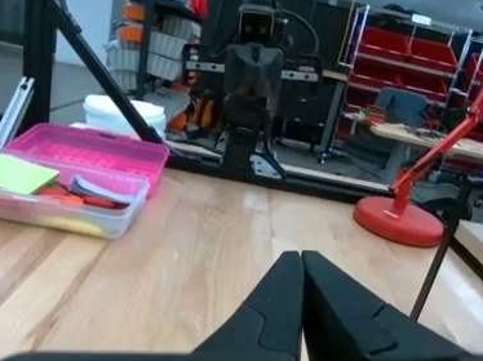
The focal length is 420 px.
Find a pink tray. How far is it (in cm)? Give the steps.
Pixel: (88, 147)
Endpoints: (30, 130), (160, 171)
Apparent size = sqrt((160 - 30)^2 + (171 - 130)^2) = 136 px
Real size: about 21.6 cm
Distance = focal length * real size / apparent size = 420 * 21.6 / 136 = 66.7 cm
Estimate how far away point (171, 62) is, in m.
2.63
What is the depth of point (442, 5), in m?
4.52
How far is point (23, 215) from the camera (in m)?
0.46
